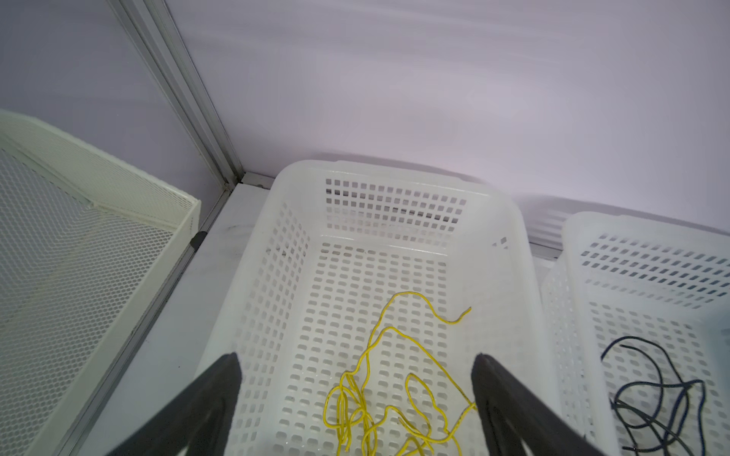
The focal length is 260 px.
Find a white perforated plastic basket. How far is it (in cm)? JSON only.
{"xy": [363, 233], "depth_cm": 34.8}
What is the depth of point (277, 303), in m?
0.272
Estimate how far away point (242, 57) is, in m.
0.282
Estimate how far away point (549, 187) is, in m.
0.301
